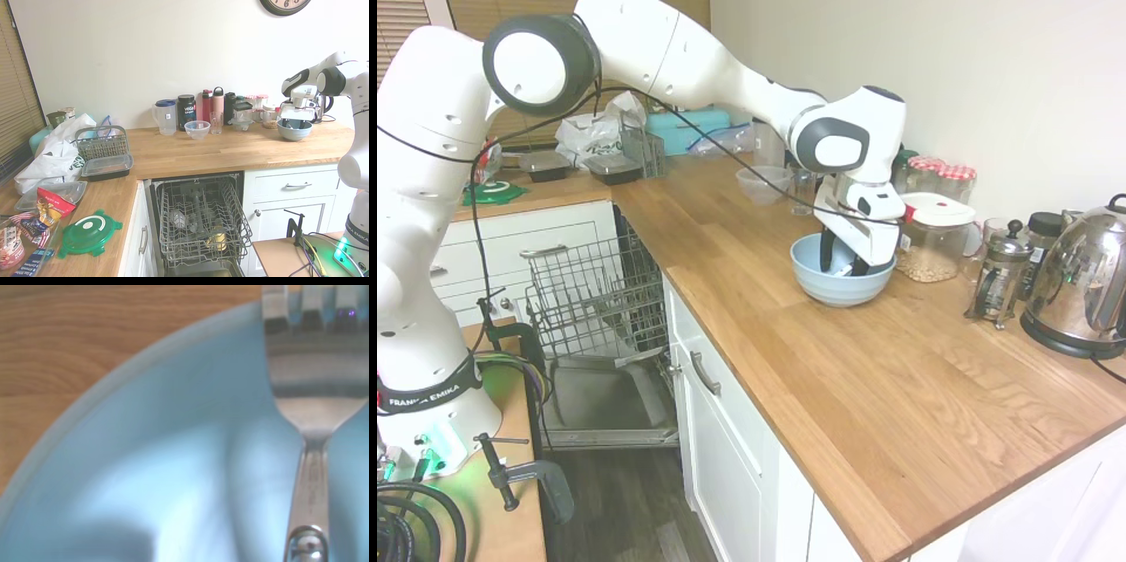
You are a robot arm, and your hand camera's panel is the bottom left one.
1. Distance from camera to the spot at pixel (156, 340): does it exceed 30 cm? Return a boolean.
False
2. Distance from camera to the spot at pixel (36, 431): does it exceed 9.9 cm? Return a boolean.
True
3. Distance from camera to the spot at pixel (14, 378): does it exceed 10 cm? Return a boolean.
True
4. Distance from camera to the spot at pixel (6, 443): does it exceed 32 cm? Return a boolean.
False
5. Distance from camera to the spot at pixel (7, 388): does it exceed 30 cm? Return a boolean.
False
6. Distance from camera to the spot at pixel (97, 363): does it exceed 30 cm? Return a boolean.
False
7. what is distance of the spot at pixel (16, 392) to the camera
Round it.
19 cm
